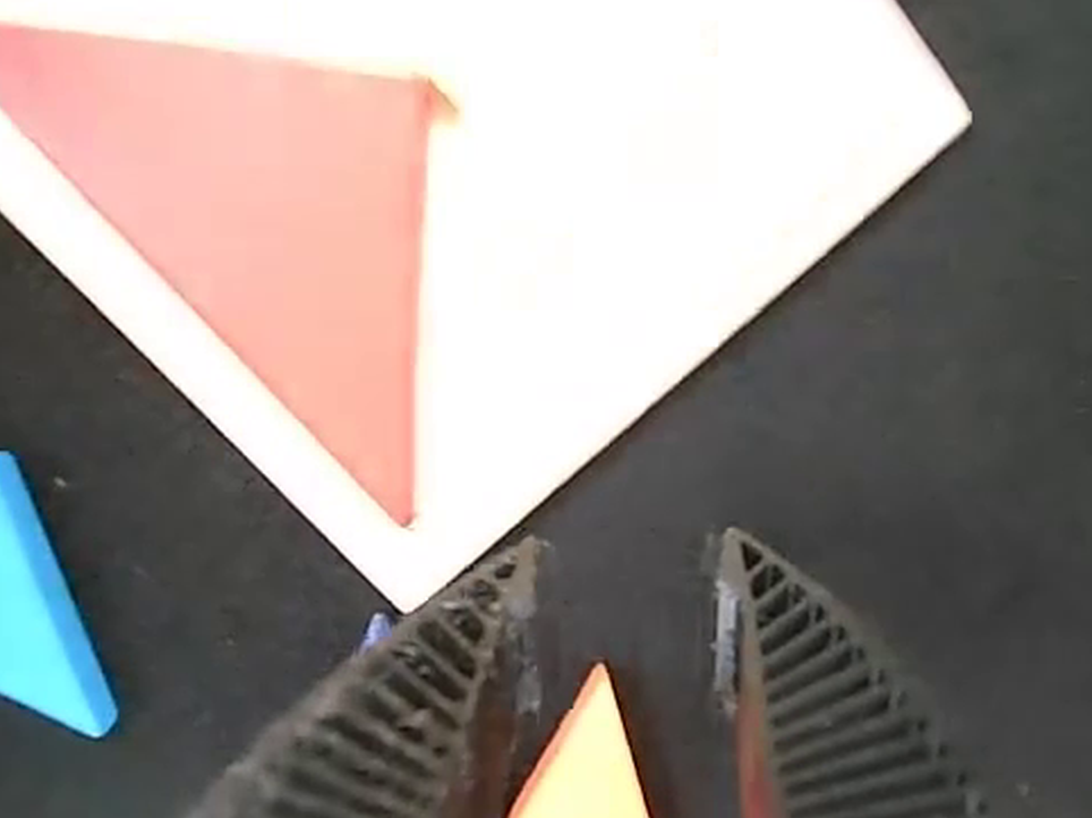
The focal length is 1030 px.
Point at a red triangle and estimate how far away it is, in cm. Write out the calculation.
Position in the image: (263, 184)
Edges: (161, 275), (367, 77)
Apparent size = √((367 - 161)² + (275 - 77)²) = 286 px
Physical size ≈ 4.4 cm
Depth = focal length · physical size / apparent size = 1030 · 4.4 / 286 = 15.8 cm
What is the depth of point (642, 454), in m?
0.17
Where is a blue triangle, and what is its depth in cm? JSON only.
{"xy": [12, 594], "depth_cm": 15.9}
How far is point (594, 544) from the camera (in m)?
0.18
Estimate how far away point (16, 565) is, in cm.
15.9
